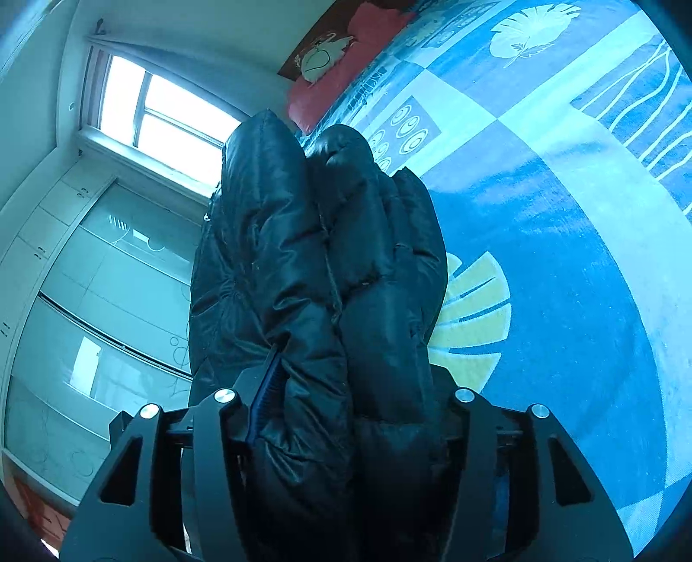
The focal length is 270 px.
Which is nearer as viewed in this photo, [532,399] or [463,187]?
[532,399]

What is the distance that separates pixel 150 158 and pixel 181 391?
199.1cm

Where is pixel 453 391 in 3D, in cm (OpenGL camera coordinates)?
(3.4, -3.6, -7.5)

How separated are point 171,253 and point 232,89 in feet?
4.985

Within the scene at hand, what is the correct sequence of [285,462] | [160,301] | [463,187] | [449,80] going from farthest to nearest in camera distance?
[160,301], [449,80], [463,187], [285,462]

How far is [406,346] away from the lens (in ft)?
0.238

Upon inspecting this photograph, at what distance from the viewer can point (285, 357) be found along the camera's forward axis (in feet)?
0.271

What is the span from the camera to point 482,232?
12.4 cm

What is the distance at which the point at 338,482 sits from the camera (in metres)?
0.060

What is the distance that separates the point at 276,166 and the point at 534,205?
0.119 meters

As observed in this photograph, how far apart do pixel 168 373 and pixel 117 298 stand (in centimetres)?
75.0

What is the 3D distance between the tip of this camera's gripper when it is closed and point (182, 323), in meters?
2.220

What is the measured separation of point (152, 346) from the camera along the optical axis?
163.1cm

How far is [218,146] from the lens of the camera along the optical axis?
1.870 meters

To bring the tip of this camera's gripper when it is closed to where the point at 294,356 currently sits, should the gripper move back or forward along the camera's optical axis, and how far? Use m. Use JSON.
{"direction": "back", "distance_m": 0.049}

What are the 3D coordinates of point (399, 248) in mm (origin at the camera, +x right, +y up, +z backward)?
(19, 11, -92)

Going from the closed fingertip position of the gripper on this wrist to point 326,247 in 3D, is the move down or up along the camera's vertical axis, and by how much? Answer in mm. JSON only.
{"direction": "up", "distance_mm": 47}

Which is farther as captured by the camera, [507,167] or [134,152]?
[134,152]

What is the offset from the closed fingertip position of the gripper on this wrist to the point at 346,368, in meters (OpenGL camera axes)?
(-0.001, 0.009, 0.053)

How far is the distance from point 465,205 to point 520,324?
0.260 feet

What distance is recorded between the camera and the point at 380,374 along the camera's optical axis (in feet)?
0.230

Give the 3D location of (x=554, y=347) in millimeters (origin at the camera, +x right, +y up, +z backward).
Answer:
(76, -25, -72)

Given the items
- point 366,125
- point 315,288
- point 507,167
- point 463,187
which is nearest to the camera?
point 315,288

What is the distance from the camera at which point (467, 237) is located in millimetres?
132

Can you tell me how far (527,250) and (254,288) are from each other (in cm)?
11.7

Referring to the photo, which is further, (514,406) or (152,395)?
(152,395)

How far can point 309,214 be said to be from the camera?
0.315 ft
